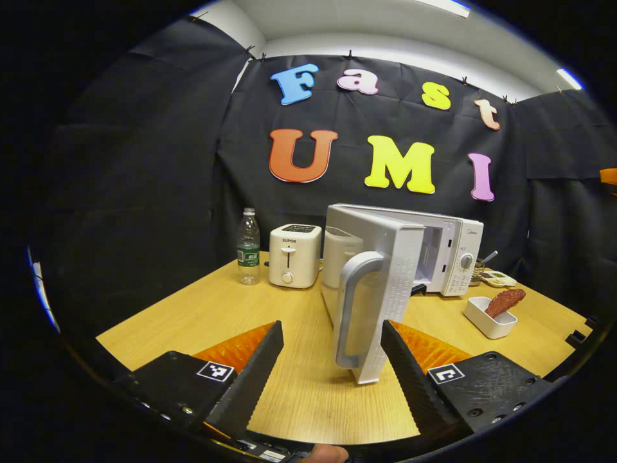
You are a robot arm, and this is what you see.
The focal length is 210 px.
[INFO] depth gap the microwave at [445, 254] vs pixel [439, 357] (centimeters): 35.9
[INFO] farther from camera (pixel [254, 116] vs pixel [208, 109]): pixel [254, 116]
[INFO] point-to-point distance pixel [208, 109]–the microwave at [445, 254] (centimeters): 112.5
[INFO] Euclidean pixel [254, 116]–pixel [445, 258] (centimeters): 103.1
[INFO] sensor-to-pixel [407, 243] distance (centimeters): 15.1
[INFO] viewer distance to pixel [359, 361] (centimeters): 18.1
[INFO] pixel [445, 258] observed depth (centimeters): 43.3
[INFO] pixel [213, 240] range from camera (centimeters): 91.2
